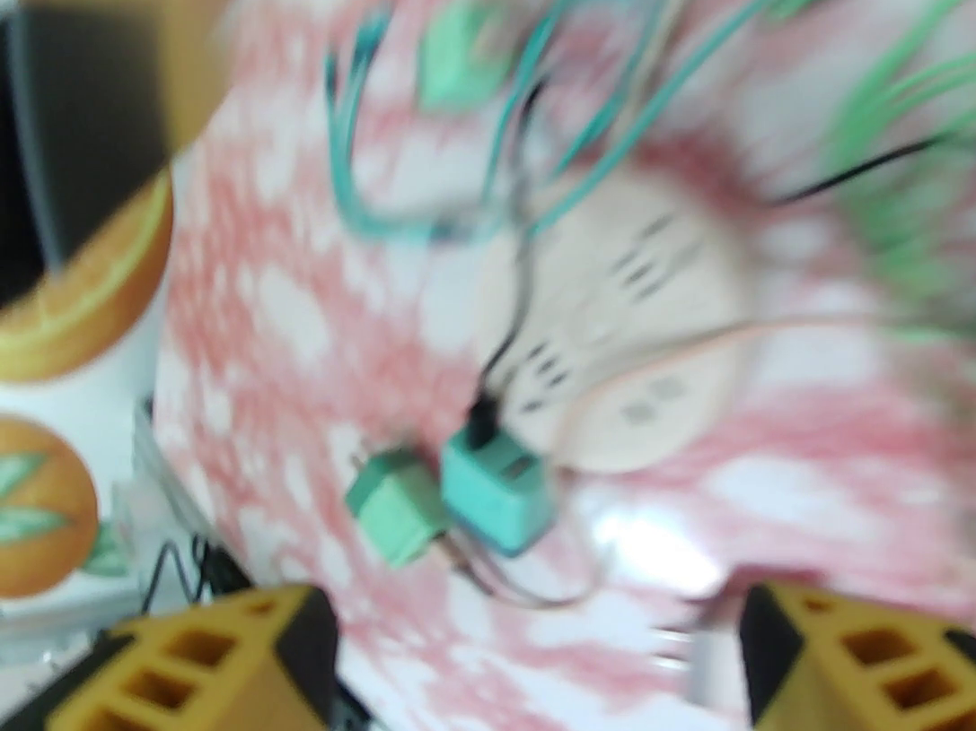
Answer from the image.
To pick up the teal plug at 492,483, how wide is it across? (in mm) 50 mm or so.
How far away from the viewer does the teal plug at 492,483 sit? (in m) I'd estimate 0.212 m.
